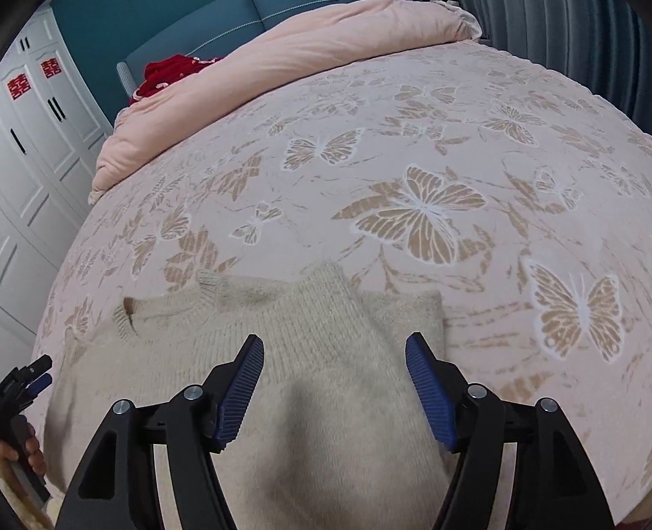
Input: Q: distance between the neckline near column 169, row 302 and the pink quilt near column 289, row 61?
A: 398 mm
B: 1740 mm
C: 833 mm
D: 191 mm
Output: C
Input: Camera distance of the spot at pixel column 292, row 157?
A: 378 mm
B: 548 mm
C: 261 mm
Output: A
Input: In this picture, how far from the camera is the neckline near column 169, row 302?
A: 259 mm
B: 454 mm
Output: A
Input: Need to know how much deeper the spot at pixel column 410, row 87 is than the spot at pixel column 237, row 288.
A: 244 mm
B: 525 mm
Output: A
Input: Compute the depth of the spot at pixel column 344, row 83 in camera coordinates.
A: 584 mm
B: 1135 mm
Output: A
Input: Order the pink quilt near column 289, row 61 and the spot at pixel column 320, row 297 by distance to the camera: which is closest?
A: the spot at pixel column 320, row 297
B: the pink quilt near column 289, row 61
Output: A
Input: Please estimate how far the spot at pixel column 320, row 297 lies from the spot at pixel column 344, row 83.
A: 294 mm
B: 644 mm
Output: B
